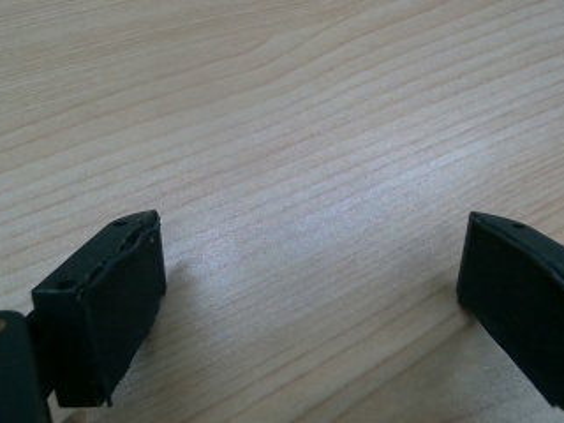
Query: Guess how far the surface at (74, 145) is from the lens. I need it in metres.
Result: I'd say 0.124 m.
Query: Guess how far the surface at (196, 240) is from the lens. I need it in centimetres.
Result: It's 10.9 cm away.
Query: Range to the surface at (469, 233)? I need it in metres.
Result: Maybe 0.087 m.
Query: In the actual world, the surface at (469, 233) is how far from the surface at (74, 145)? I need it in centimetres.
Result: About 12.0 cm, straight-line.
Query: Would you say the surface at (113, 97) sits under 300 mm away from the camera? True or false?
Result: true
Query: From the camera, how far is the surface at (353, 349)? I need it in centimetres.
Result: Maybe 9.5 cm.
